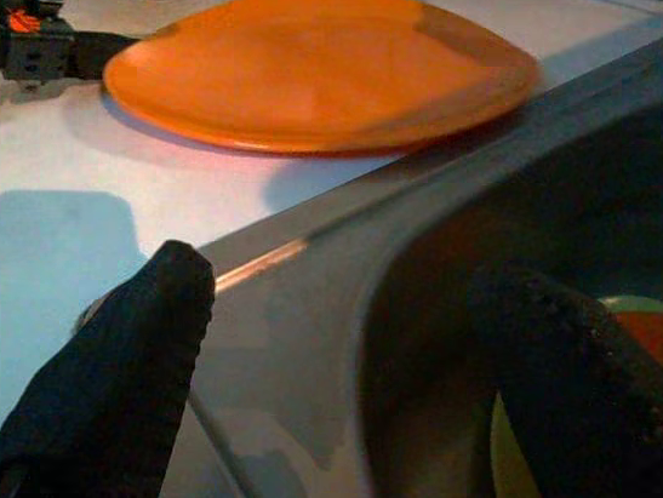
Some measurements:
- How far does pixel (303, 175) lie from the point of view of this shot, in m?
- 0.218 m
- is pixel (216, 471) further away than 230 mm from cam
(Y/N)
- N
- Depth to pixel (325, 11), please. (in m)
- 0.329 m
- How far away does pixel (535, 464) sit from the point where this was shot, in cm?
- 8.1 cm
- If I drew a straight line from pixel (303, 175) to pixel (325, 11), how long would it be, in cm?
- 17.3 cm
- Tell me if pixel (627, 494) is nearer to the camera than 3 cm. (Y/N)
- N
